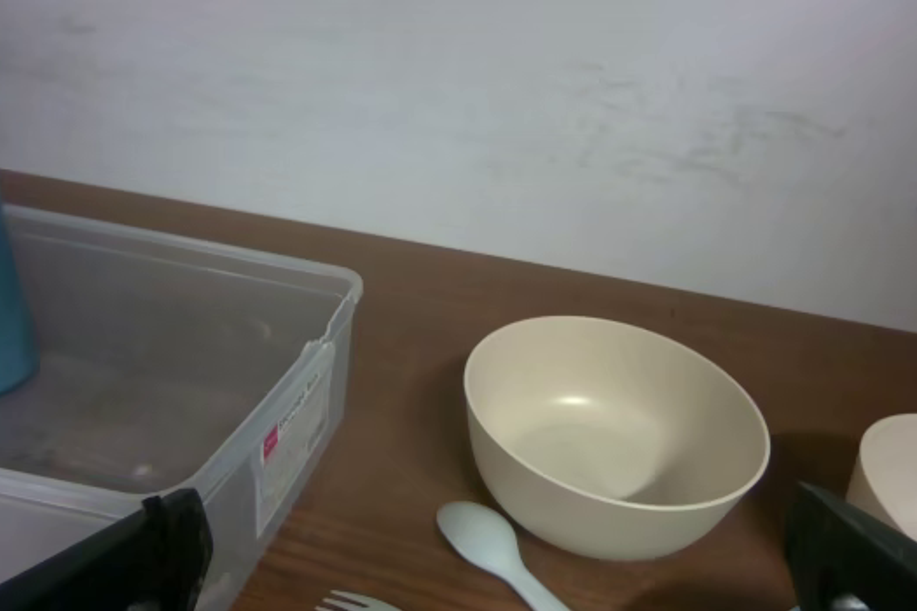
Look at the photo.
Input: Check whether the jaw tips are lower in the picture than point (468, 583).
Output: No.
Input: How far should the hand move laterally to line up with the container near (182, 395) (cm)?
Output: Laterally, the container near (182, 395) lies away from the gripper tips by 19.5 cm to the left.
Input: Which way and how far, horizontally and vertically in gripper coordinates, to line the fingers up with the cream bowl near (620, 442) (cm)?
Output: To center the cream bowl near (620, 442) on the tool axis, the gripper moves 9.0 cm to the right and 16.4 cm down.
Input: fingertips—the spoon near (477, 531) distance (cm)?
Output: Distance from the claw tips to the spoon near (477, 531) is estimated at 21.3 cm.
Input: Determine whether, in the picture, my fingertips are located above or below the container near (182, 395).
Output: In the picture, the fingertips are below the container near (182, 395).
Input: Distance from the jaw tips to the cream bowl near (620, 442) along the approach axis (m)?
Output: The approach-axis offset between the TCP and the cream bowl near (620, 442) is 0.235 m.
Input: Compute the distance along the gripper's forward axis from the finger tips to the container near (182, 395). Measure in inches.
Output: Looking down the gripper's axis, the fingertips are behind the container near (182, 395) by 9.3 in.
